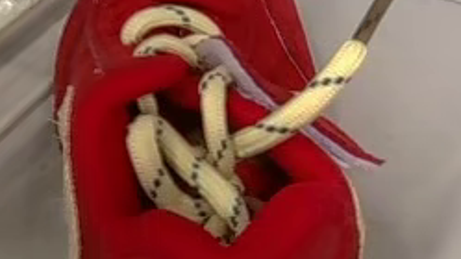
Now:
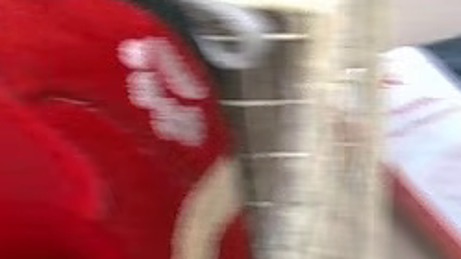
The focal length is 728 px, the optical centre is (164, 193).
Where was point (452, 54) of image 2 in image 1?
out of view
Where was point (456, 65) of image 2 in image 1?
out of view
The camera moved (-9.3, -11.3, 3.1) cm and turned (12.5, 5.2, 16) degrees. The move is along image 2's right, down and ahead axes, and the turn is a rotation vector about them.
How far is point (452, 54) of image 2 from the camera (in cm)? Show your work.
In image 1: out of view, so can't triangulate
Estimated depth ≈ 37.6 cm
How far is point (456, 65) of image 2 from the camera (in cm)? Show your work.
In image 1: out of view, so can't triangulate
Estimated depth ≈ 36.8 cm
